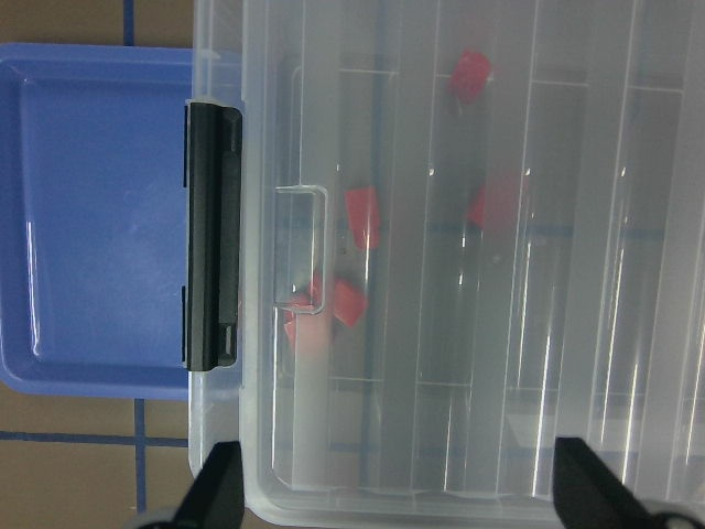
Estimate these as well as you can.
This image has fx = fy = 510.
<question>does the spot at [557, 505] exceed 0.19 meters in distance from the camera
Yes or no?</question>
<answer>No</answer>
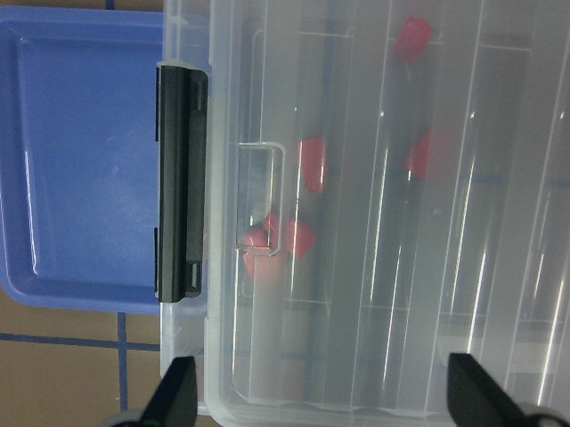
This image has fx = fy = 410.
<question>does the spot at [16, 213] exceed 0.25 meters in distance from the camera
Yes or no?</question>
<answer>Yes</answer>
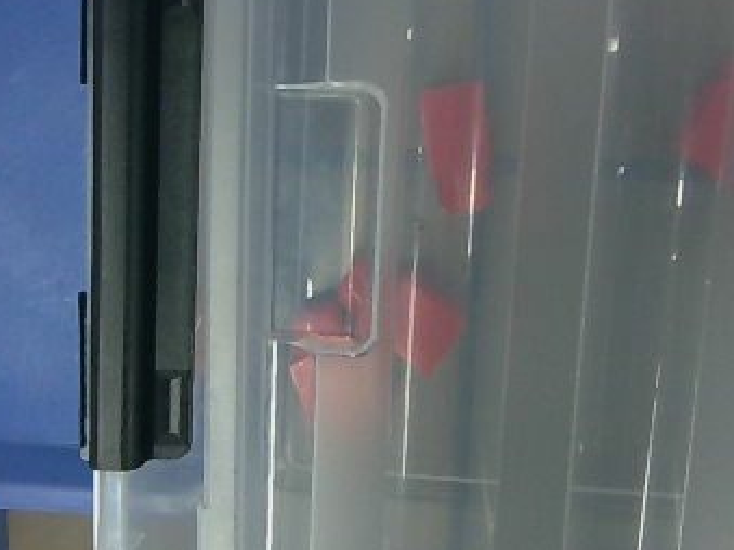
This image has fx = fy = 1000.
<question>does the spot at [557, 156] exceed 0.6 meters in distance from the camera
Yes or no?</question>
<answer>No</answer>
